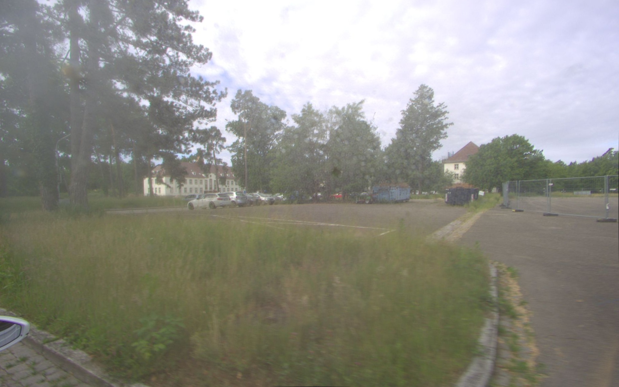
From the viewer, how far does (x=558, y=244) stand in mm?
8750

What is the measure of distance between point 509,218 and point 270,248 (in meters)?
15.9

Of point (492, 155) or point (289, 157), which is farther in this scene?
point (492, 155)

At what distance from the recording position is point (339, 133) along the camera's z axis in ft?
103

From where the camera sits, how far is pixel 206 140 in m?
22.1

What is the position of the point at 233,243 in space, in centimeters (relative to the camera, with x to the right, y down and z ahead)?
(-128, 70, 526)

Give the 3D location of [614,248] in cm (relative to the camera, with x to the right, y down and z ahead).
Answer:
(773, 121, 805)

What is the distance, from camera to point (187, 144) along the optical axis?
21.3m

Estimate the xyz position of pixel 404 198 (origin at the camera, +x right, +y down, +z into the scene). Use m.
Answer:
(10.49, -0.08, 35.04)

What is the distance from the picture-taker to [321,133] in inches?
1294

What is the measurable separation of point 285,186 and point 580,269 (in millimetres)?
29744

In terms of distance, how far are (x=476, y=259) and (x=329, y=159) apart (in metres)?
28.6

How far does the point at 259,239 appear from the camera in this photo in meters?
5.83

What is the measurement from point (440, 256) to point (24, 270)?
704 centimetres

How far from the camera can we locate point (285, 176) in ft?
112

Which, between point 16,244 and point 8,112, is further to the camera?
point 8,112

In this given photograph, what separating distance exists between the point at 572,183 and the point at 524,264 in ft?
42.2

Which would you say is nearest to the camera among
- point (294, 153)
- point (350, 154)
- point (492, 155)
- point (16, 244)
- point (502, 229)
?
point (16, 244)

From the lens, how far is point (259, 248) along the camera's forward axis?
603cm

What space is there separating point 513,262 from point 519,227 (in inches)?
270

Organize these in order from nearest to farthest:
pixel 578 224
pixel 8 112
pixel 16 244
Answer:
1. pixel 16 244
2. pixel 578 224
3. pixel 8 112

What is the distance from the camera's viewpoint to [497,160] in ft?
231

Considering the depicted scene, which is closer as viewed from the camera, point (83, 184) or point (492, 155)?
point (83, 184)
